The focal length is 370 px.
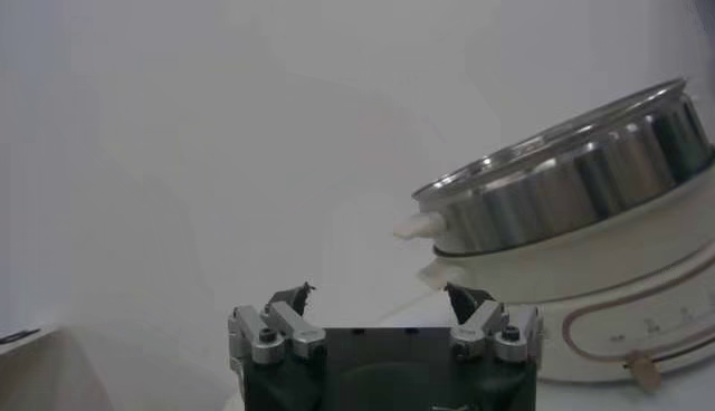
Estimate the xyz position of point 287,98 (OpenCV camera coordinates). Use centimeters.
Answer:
(-12.9, -20.7, 67.8)

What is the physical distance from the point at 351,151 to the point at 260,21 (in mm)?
285

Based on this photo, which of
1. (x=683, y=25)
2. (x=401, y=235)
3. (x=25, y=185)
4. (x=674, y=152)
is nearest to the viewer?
(x=674, y=152)

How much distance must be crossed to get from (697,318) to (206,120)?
0.691 m

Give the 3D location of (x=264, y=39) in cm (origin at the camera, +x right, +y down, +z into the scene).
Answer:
(-17.0, -31.2, 66.6)

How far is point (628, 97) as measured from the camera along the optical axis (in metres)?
0.427

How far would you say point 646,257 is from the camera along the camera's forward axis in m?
0.282

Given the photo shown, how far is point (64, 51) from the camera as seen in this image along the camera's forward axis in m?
0.608

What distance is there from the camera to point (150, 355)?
2.107ft

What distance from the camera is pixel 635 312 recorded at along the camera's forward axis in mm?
282

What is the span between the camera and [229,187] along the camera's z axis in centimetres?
66.3

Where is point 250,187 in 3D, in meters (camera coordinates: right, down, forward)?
(-0.194, -0.044, 0.670)

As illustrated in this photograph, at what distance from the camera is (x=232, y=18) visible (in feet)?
2.150

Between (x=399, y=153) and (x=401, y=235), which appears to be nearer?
(x=401, y=235)

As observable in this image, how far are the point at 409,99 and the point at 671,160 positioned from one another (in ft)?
1.639

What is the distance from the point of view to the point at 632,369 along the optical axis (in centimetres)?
28.0

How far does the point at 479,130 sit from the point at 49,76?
79.7 centimetres

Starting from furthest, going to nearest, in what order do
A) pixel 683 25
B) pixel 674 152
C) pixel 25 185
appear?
1. pixel 683 25
2. pixel 25 185
3. pixel 674 152

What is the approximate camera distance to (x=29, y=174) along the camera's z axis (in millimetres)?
605

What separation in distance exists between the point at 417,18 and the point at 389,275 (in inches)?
19.94

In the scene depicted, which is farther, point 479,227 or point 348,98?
point 348,98

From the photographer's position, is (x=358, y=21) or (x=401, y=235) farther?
(x=358, y=21)

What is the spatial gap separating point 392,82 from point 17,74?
24.97 inches
